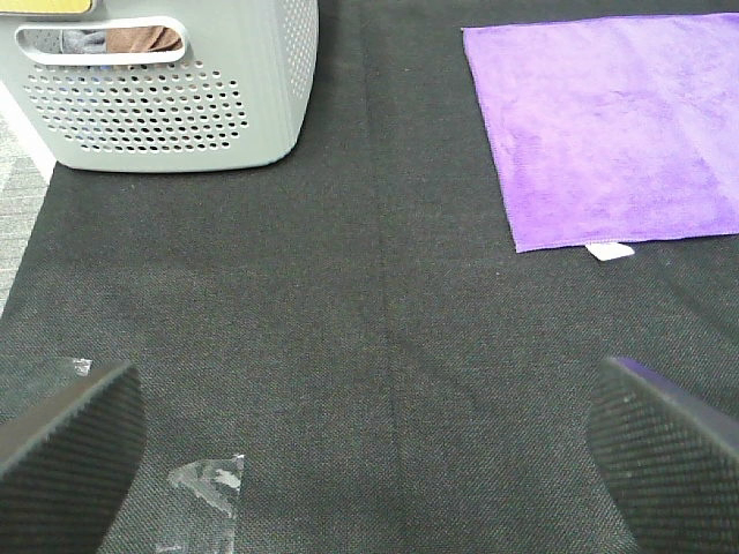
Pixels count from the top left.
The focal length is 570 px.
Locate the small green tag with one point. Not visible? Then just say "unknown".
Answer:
unknown
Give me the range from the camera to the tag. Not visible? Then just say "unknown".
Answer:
It's 36.1 centimetres away.
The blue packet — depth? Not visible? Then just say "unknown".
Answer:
unknown
